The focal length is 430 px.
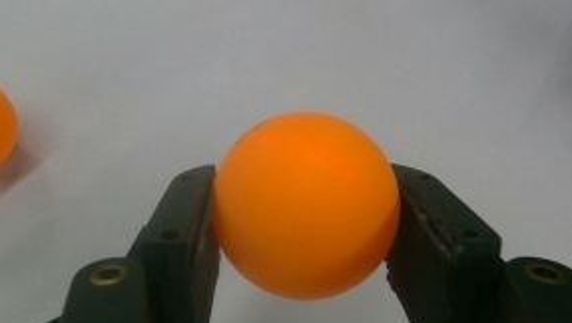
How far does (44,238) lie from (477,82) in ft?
0.806

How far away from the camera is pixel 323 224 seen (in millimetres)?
67

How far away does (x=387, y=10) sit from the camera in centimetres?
28.4

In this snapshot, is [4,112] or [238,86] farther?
[238,86]

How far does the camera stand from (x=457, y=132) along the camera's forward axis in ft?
0.792

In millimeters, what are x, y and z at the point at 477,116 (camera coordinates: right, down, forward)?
(108, -25, 252)

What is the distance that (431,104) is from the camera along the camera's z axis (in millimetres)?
248

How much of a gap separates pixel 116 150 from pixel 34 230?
47 mm

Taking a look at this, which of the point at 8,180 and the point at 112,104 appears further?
the point at 112,104

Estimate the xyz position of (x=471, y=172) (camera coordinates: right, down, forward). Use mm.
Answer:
(95, 6, 229)

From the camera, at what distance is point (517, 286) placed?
6.5 centimetres

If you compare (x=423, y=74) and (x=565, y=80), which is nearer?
(x=423, y=74)

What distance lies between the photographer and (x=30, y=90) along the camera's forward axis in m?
0.194

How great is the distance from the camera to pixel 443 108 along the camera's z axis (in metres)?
0.249

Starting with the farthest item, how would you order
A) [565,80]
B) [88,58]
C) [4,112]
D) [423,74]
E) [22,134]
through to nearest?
[565,80] → [423,74] → [88,58] → [22,134] → [4,112]

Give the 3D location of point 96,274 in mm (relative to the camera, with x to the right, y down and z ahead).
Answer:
(-30, 18, 66)

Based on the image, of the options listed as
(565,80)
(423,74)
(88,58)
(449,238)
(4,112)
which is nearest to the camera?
(449,238)

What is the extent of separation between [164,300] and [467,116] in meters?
0.222

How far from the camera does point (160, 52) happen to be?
8.81 inches

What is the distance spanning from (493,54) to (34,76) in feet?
0.874

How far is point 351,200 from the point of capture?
69mm

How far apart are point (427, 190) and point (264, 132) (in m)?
0.035

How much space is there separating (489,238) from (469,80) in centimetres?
21.9
